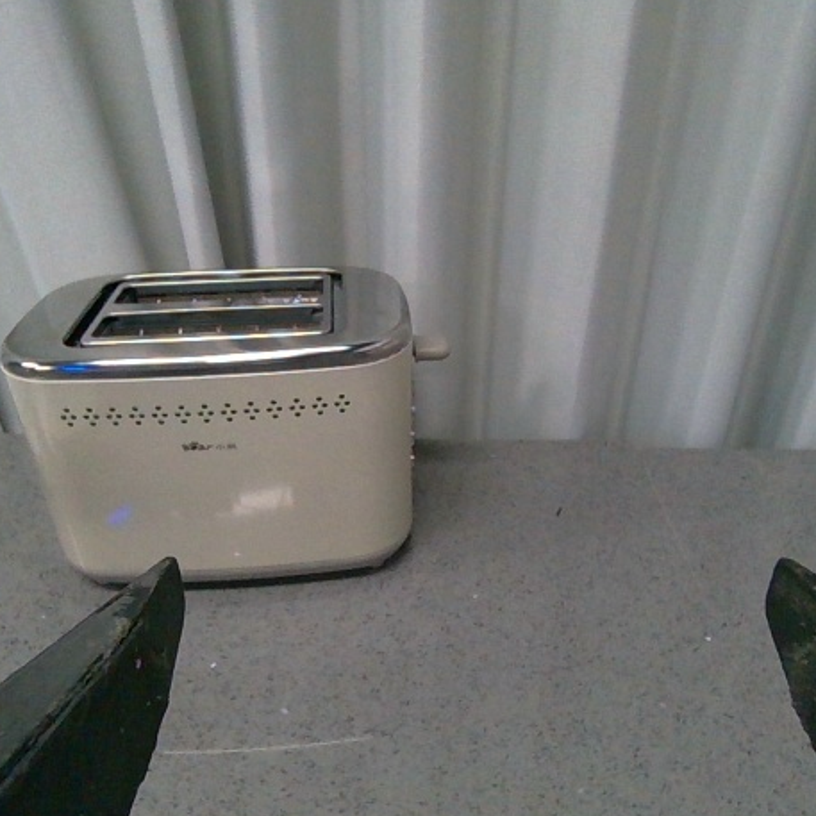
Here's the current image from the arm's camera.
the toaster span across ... 9.4 inches
